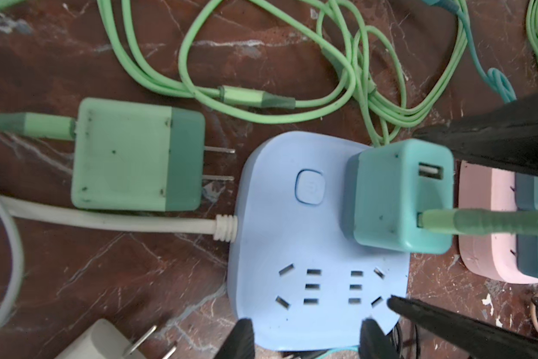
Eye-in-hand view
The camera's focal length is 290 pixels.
Operator: If fog creeps into the image from the top edge, which of the loose green charger or the light-blue socket is swallowed first?
Robot: the loose green charger
Operator: If a tool sweeps the teal plug rightward in the camera image, does the teal plug get closer to the light-blue socket?
Robot: no
Operator: Suppose each object is pasted where the other one was. Is the teal plug now to the left or right of the loose green charger?
Robot: left
Operator: If I stand where the camera is, which way do I move my hand to go from the loose green charger to the light-blue socket, right or left?
Robot: right
Operator: Which of the light-blue socket or the loose green charger leaves more empty space between itself and the top of the image?
Robot: the light-blue socket
